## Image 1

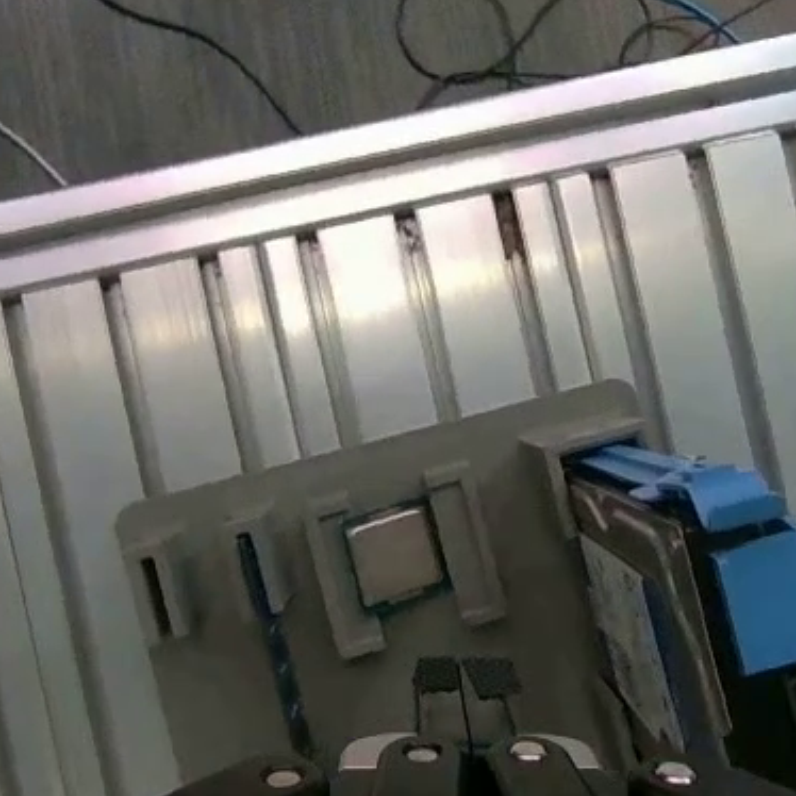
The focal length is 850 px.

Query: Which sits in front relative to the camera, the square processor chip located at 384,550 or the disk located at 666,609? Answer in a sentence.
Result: The disk is closer to the camera.
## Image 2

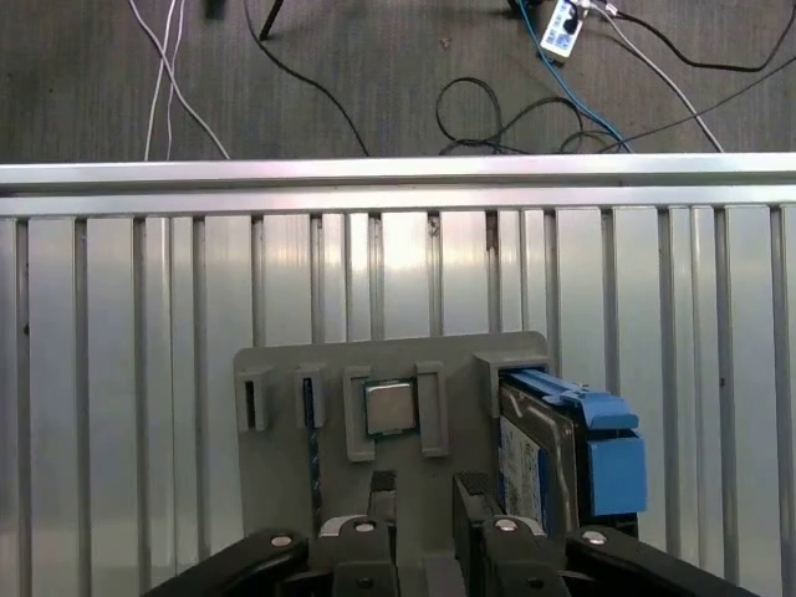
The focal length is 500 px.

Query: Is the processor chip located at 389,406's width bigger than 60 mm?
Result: No
